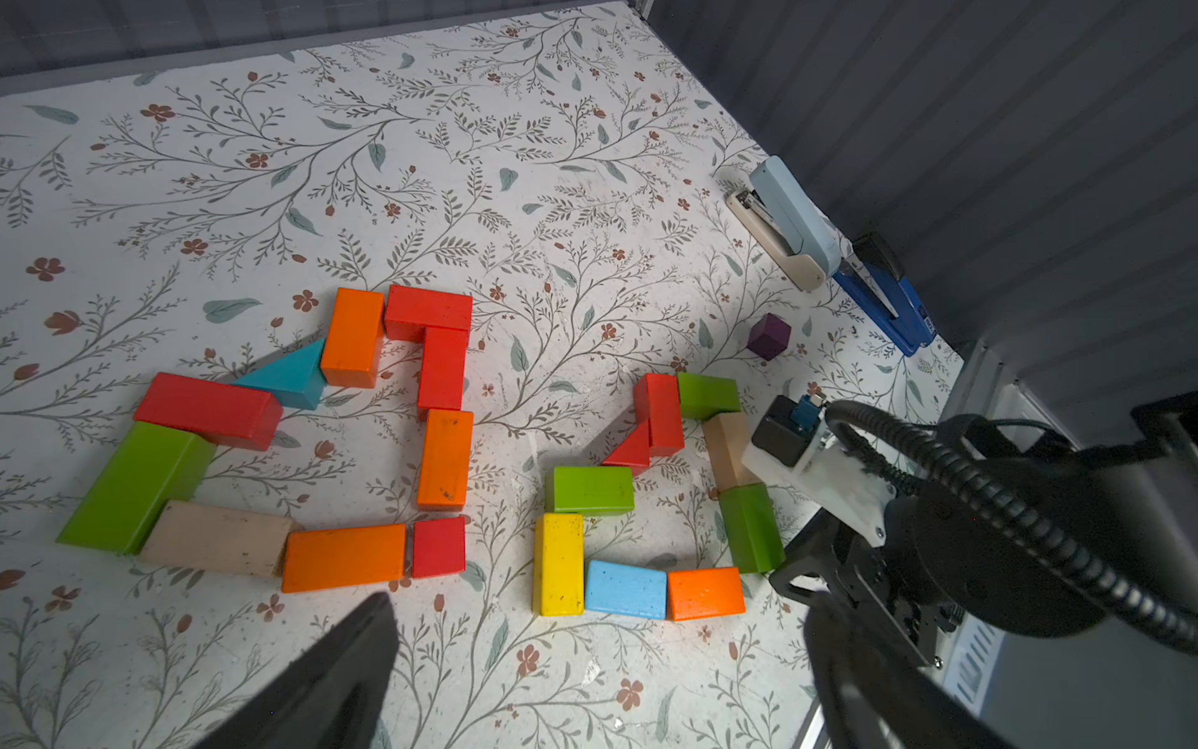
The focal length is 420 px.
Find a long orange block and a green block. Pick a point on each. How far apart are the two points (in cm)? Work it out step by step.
Long orange block: pixel (355, 329), depth ~ 28.9 cm
Green block: pixel (588, 490), depth ~ 29.8 cm
Difference across the image ~ 19.2 cm
Depth difference = 29.8 - 28.9 = 0.9 cm
Total distance = sqrt(difference across the image**2 + depth difference**2) = sqrt(19.2**2 + 0.9**2) = 19.2 cm
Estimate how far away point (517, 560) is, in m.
0.292
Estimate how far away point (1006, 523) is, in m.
0.149
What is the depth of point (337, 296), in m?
0.294
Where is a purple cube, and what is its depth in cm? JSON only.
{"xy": [771, 331], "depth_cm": 42.3}
